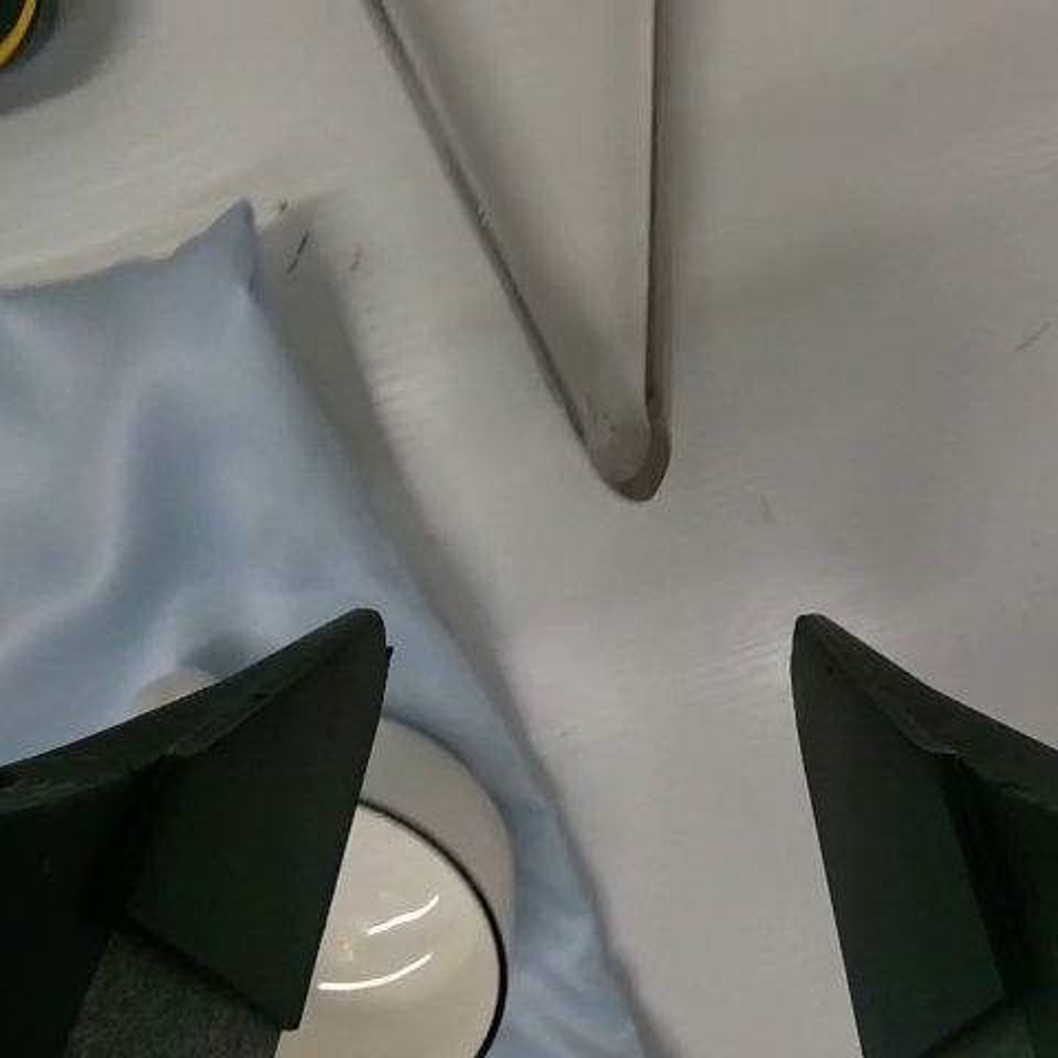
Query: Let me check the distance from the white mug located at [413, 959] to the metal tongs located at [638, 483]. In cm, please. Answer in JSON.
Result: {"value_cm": 14.7}
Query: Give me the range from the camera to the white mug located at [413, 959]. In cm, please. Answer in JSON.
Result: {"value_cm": 24.1}
